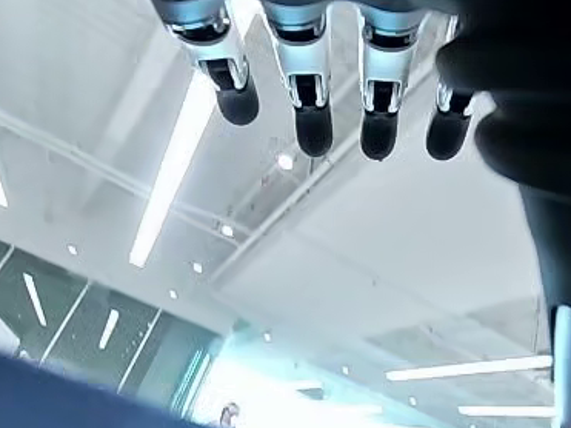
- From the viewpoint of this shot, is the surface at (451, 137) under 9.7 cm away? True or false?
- false
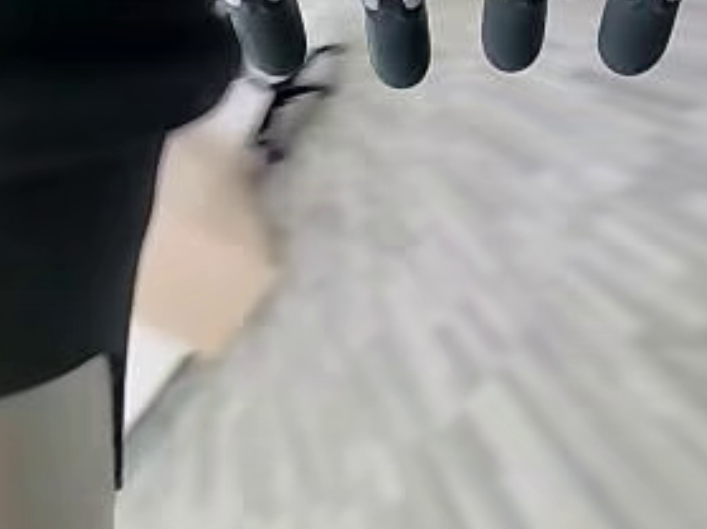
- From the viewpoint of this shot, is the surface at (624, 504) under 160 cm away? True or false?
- true
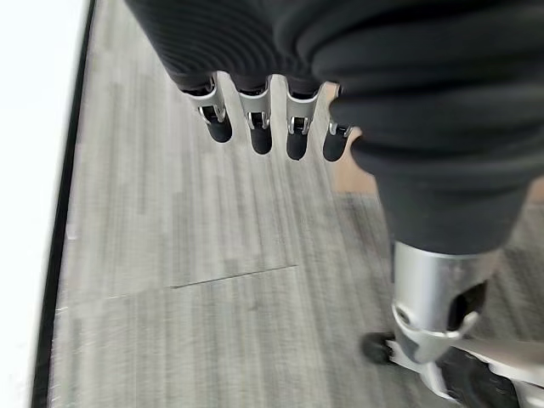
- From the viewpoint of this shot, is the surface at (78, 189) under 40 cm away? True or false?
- false
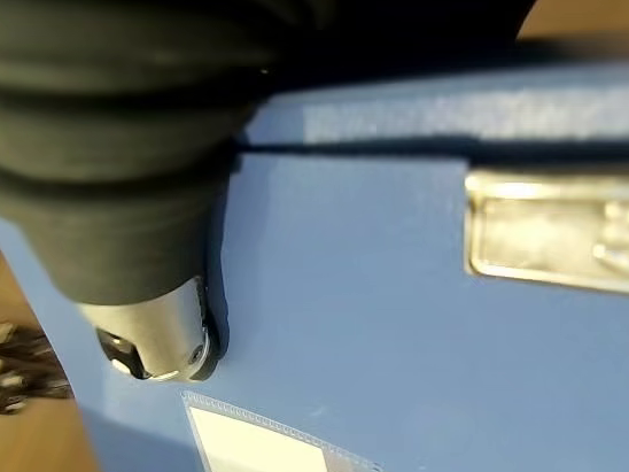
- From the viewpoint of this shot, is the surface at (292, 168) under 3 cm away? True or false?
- false
